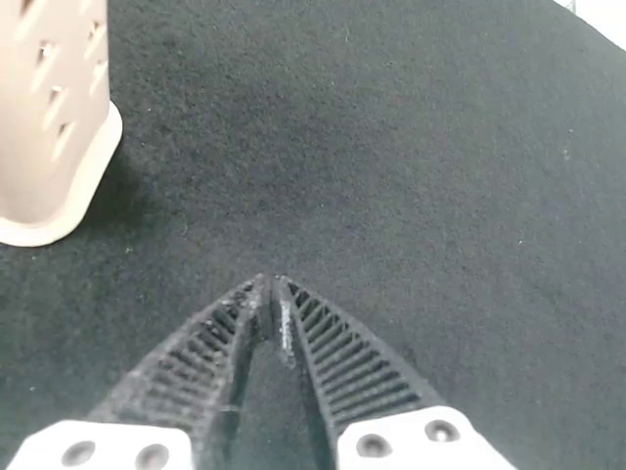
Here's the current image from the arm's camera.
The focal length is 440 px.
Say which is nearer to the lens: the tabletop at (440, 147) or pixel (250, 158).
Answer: pixel (250, 158)
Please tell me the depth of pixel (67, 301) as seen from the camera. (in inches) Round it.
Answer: 7in
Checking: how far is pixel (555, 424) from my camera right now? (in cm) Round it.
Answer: 24cm
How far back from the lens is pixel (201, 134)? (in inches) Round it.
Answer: 9in
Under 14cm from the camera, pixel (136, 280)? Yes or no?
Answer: no
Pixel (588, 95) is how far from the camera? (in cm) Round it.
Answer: 37cm
